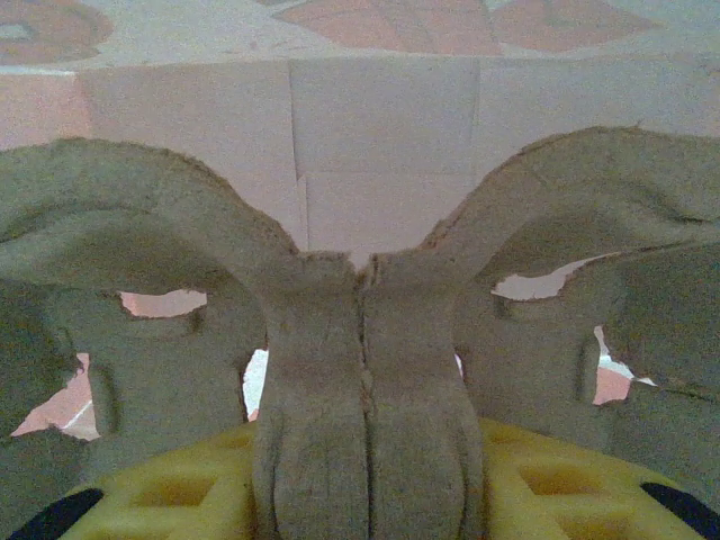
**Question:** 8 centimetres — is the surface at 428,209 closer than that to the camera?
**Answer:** No.

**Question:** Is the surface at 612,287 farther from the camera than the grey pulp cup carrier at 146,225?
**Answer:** Yes.

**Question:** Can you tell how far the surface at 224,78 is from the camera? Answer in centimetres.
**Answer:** I'd say 14.6 centimetres.

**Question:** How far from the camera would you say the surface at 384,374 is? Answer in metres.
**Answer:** 0.066 metres, roughly.

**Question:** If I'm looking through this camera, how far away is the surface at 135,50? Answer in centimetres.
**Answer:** The depth is 14.5 centimetres.

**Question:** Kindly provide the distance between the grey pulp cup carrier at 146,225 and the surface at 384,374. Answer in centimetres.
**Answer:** 4.3 centimetres or so.

